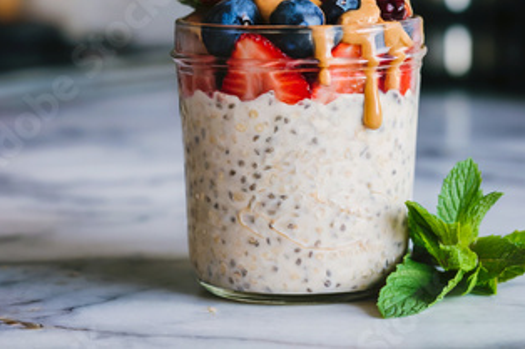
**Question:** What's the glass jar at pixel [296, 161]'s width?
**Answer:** 8.8 centimeters

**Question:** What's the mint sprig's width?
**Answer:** 5.5 centimeters

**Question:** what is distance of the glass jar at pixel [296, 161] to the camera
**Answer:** 45.8 centimeters

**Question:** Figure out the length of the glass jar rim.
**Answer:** 7.9 centimeters

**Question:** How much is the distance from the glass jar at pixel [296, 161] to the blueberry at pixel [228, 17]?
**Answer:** 5.0 centimeters

